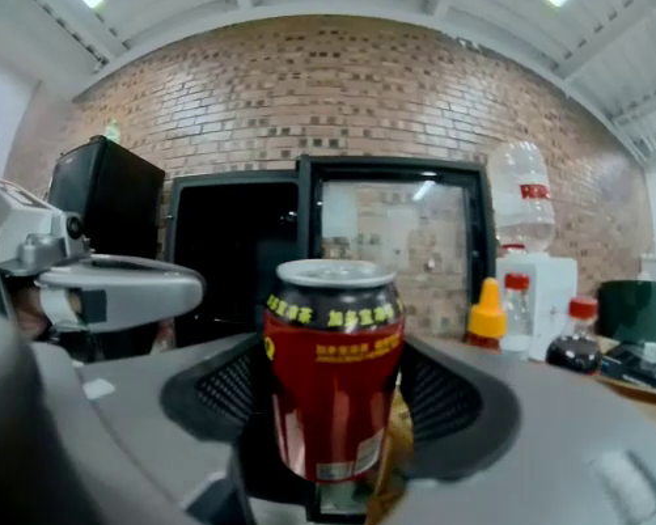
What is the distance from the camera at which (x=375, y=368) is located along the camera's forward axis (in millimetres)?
67

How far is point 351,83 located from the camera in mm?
756

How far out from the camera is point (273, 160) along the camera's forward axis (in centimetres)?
77.9

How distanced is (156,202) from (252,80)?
792mm

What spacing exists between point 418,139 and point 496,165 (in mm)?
370

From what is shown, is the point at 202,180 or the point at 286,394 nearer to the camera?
the point at 286,394

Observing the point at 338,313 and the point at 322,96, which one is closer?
the point at 338,313

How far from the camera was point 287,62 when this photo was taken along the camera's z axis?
75.1 cm

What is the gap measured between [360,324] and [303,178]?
1.098 feet

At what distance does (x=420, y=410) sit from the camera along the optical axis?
0.07 m

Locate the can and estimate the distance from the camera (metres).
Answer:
(330,367), 0.063 metres

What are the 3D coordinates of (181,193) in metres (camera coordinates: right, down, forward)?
(-0.376, -0.169, 0.417)

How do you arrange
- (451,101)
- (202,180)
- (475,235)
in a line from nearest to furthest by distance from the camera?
(475,235)
(202,180)
(451,101)

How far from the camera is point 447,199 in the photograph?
34.6 cm

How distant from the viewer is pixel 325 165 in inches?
13.51

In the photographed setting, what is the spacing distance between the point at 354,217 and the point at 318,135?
63.2 centimetres

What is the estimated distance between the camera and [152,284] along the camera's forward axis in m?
0.09

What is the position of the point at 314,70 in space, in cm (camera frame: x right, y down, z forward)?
(-7.4, -99.6, 75.3)
